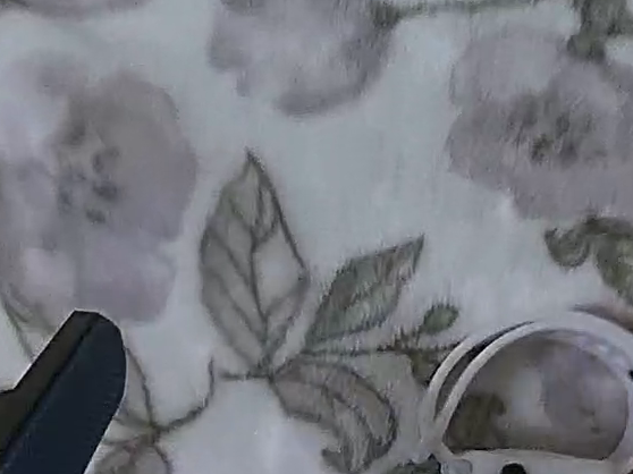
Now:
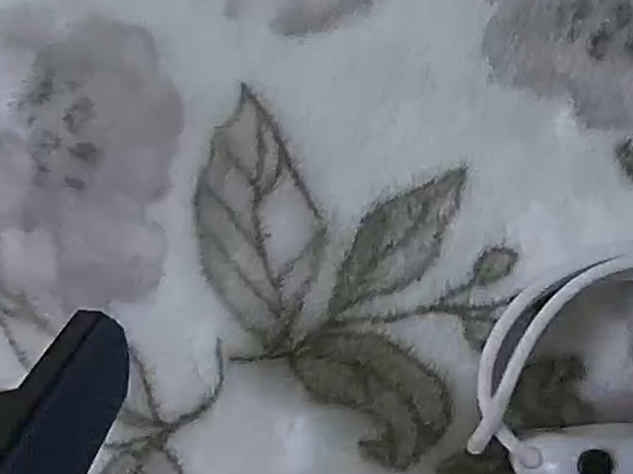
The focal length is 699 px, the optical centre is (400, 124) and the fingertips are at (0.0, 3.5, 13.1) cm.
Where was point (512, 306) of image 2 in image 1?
[454, 352]
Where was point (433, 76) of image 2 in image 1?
[405, 162]
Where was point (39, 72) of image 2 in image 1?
[71, 117]
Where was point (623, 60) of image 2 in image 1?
[557, 163]
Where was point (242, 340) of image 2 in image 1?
[231, 361]
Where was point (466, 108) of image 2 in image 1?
[429, 190]
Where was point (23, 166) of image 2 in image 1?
[48, 194]
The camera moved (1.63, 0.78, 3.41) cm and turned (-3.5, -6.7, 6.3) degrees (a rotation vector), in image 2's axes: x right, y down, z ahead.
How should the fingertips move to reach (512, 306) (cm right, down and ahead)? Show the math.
In image 1: (454, 352)
Lens distortion: small
Without the rotation = (454, 352) rotated by (3.5, 6.7, -6.3) degrees = (558, 298)
Shift in x = 558 − 512 = 46 px
Pixels from centre = 558 − 400 = 158 px
Depth = (focal length × move right − pixels from centre × move ahead) / shift = (699 × 1.63 − 158 × 3.41) / 46 = (1139.37 − 538.78) / 46 = 600.59 / 46 = 13.1 cm
Right of the camera = (x − centre x) × depth / focal length = (512 − 400) × 13.1 / 699 = 2.1 cm
Down from the camera = (y − centre y) × depth / focal length = (306 − 124) × 13.1 / 699 = 3.4 cm
From the fingertips = (right, down, depth) − fingertips = (2.1, 3.4, 13.1) − (0.0, 3.5, 13.1) = (2.1, -0.1, 0.0) cm
Is that point where the fingertips would close? maybe
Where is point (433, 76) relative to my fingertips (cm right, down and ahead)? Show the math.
In image 1: (405, 162)
Lens distortion: small
Without the rotation = (405, 162) rotated by (3.5, 6.7, -6.3) degrees = (489, 114)
Shift in x = 489 − 433 = 56 px
Pixels from centre = 489 − 400 = 89 px
Depth = (focal length × move right − pixels from centre × move ahead) / shift = (699 × 1.63 − 89 × 3.41) / 56 = (1139.37 − 303.49) / 56 = 835.88 / 56 = 14.9 cm
Right of the camera = (x − centre x) × depth / focal length = (433 − 400) × 14.9 / 699 = 0.7 cm
Down from the camera = (y − centre y) × depth / focal length = (76 − 124) × 14.9 / 699 = -1.0 cm
From the fingertips = (right, down, depth) − fingertips = (0.7, -1.0, 14.9) − (0.0, 3.5, 13.1) = (0.7, -4.5, 1.8) cm
Is that point where the fingertips would close? no
